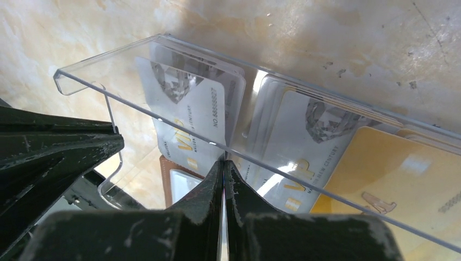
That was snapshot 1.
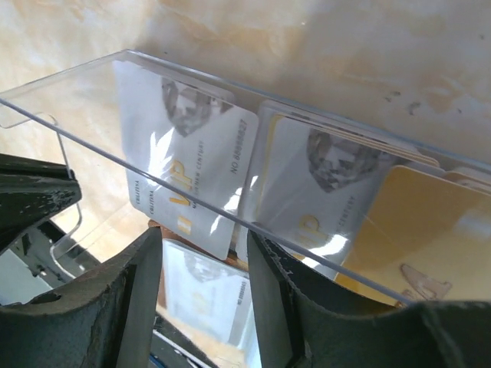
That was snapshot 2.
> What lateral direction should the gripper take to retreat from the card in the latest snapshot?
left
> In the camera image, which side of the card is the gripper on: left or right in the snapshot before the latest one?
left
